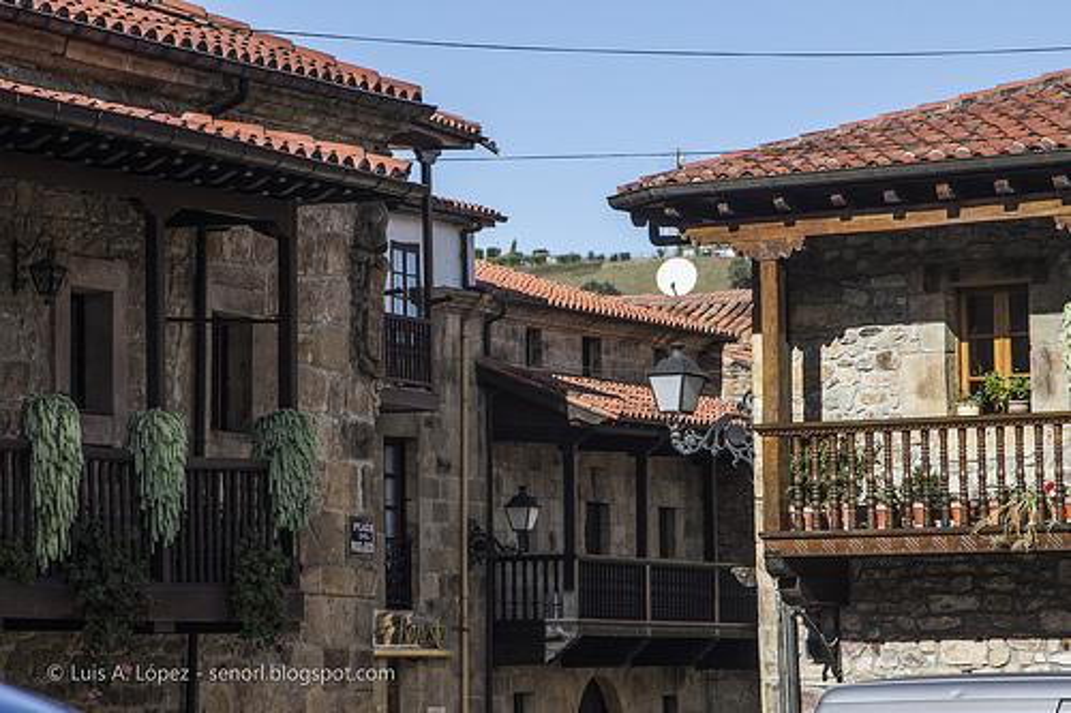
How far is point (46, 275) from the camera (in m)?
21.008
